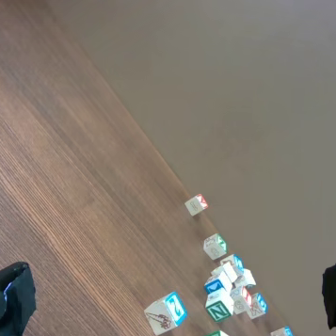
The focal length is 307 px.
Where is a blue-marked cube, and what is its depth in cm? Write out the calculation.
Pixel: (166, 310)
Edge pixels: (149, 322), (184, 305)
Apparent size = sqrt((184 - 149)^2 + (322 - 305)^2) = 39 px
Actual size ≈ 4.2 cm
Depth = focal length * actual size / apparent size = 307 * 4.2 / 39 = 33.1 cm
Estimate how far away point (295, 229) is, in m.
0.626
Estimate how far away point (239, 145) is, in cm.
60.5
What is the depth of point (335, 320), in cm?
9.6
